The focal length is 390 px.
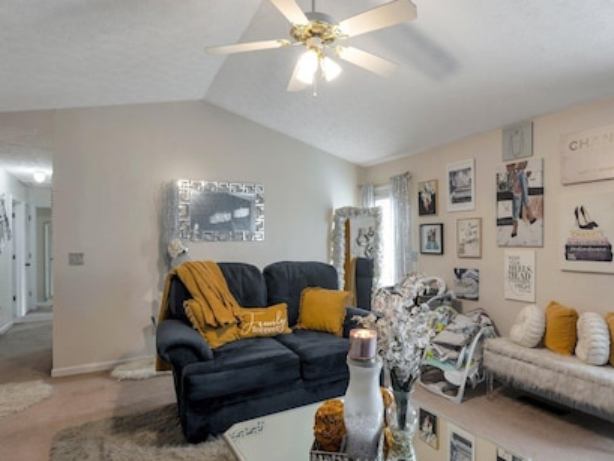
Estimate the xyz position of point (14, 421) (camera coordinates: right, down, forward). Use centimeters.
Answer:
(-208, 137, 293)

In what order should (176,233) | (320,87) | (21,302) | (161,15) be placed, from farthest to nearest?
(21,302)
(176,233)
(320,87)
(161,15)

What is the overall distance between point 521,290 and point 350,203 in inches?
106

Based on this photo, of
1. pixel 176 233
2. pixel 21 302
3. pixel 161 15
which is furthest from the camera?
pixel 21 302

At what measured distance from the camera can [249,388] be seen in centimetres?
252

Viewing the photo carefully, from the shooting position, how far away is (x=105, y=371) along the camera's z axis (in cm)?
404

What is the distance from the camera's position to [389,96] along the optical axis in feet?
11.4

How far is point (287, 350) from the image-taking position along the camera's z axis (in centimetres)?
271

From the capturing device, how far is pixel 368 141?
456cm

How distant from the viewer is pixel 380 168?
519 cm

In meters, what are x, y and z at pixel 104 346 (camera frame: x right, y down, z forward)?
(-2.04, 1.19, 4.13)

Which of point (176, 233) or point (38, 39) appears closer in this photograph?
point (38, 39)

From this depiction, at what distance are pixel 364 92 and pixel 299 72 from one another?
4.26 ft

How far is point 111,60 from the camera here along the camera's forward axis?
127 inches

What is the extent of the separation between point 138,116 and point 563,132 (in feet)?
13.4

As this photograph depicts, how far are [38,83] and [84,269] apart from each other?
174cm

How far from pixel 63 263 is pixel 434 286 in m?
3.74

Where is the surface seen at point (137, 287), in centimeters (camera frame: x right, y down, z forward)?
(-178, 62, 430)

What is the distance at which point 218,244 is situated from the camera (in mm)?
4610

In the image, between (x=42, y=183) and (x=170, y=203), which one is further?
(x=42, y=183)

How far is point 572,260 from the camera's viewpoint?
9.28ft

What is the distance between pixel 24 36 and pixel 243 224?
259 centimetres

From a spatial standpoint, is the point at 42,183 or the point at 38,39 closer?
the point at 38,39
